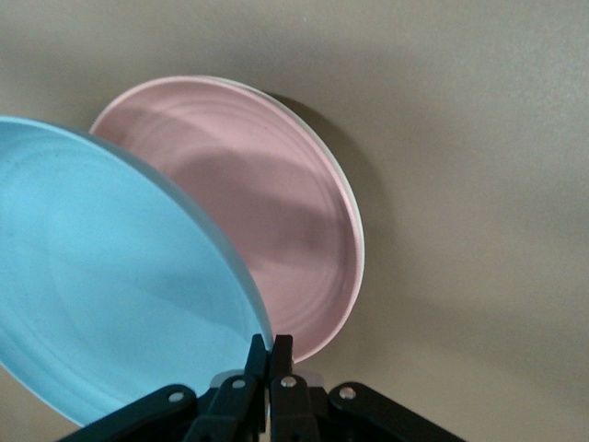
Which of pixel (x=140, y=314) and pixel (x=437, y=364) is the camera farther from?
Pixel (x=437, y=364).
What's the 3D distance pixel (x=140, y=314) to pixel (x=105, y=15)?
188 millimetres.
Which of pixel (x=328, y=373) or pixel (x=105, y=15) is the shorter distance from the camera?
Pixel (x=105, y=15).
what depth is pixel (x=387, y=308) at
233 millimetres.
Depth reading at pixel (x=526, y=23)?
158 millimetres.
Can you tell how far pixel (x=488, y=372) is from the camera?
226 millimetres.
